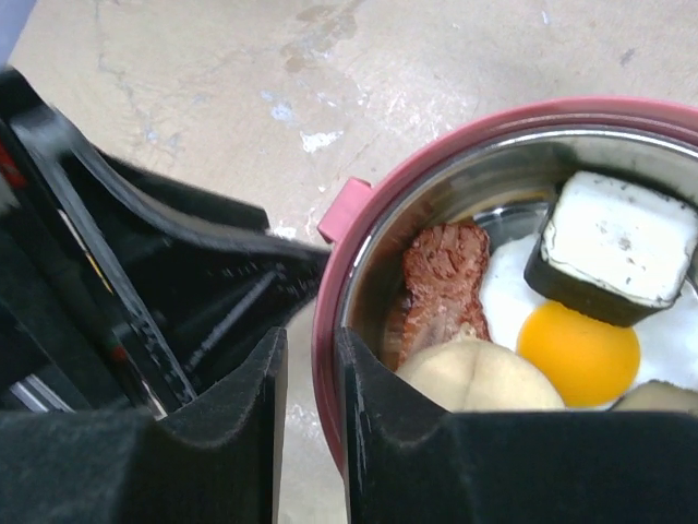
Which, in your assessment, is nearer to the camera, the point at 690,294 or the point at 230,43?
the point at 690,294

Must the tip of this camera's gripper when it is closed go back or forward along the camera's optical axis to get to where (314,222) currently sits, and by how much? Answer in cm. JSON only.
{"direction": "forward", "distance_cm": 17.6}

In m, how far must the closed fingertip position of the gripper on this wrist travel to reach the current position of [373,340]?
0.027

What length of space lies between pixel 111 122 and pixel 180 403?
0.319 m

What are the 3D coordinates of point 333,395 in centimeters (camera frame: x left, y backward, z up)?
(0.5, -14.0, -4.0)

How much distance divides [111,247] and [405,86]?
247 millimetres

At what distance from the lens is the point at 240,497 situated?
62 mm

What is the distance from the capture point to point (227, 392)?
0.095 meters

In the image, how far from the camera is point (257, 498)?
7.9cm

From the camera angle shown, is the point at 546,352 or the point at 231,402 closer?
the point at 231,402

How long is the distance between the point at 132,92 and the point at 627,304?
1.246ft

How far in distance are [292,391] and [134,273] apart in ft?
0.668

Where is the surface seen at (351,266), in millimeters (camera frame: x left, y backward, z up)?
(-1, -149, -2)

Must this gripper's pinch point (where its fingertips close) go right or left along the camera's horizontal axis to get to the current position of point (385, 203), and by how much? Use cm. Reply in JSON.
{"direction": "right", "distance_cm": 2.3}

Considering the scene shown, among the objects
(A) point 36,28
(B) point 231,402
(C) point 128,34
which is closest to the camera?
(B) point 231,402

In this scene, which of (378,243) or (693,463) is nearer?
(693,463)

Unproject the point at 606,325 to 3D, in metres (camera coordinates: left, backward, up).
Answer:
(-0.085, -0.161, -0.021)

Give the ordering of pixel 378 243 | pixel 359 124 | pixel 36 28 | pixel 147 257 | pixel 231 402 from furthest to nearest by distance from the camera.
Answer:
pixel 36 28 > pixel 359 124 > pixel 378 243 > pixel 147 257 > pixel 231 402

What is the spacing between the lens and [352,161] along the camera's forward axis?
0.321 m

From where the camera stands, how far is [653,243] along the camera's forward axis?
0.148 m

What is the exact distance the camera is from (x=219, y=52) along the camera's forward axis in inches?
14.12

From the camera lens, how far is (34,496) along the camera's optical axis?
2.9 centimetres

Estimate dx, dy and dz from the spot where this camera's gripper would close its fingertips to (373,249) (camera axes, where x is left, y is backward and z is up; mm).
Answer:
(-19, -3, 32)

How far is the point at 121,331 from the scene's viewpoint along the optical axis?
0.420 ft

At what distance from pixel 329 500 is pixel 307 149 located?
234 mm

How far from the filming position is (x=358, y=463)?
9.1cm

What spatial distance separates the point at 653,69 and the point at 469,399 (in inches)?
9.78
